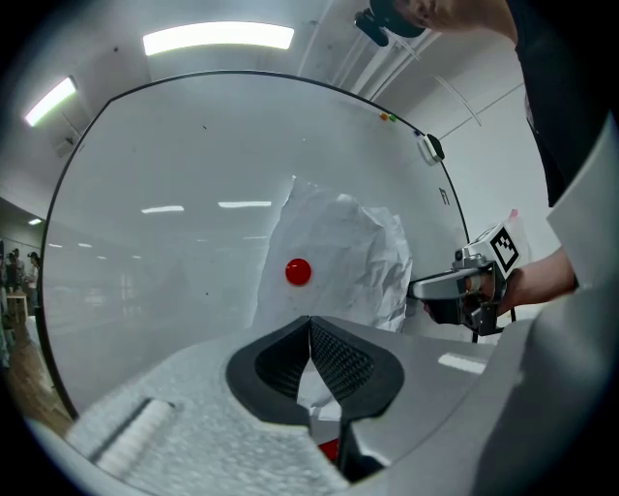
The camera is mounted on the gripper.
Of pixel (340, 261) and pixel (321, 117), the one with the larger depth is pixel (321, 117).
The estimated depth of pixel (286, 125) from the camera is 0.217 m.
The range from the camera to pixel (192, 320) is 0.126 m.
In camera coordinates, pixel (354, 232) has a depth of 0.201 m.
